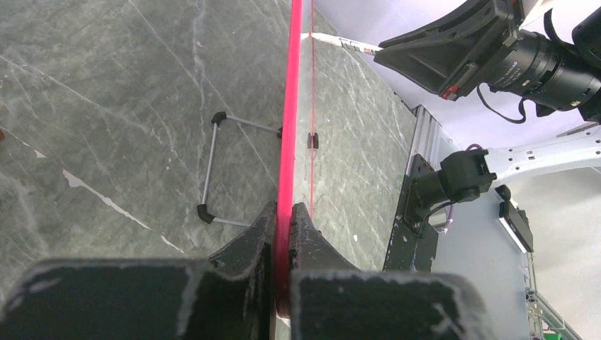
Robot, how far forward along the gripper's pointing direction is the white marker @ (357, 46) from your fingertips? 24 centimeters
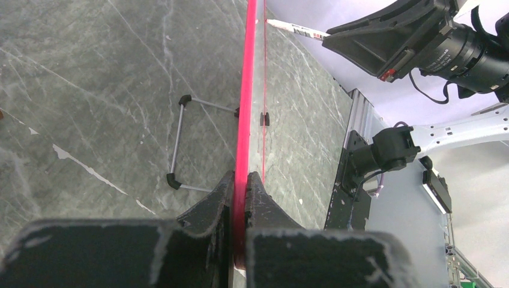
Robot, how far forward along the gripper's pointing direction is the white marker @ (311, 33) from your fingertips? 24 centimeters
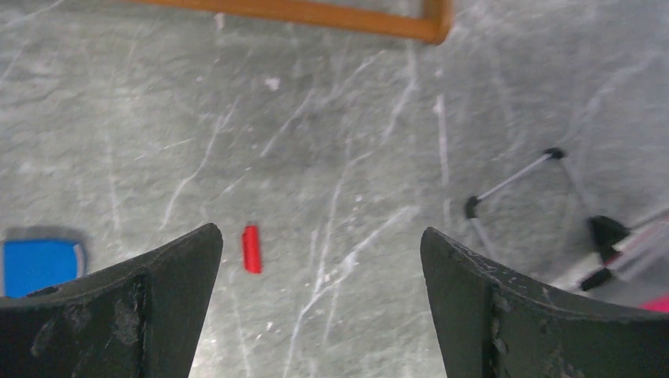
Robot, how far forward along the gripper's pointing direction is the red marker from your fingertips? 8 centimeters
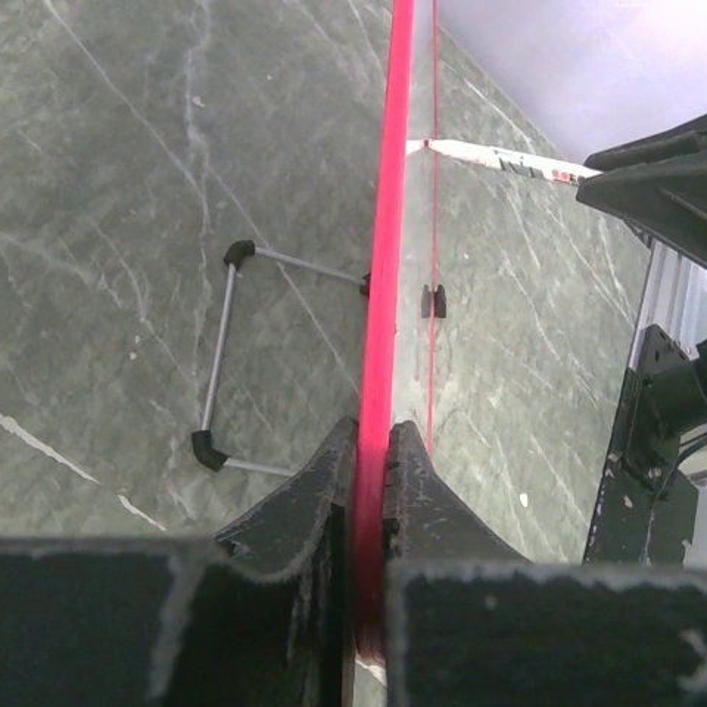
Robot, how far forward along the gripper's pointing direction is the white marker @ (495, 158) from your fingertips? 19 centimeters
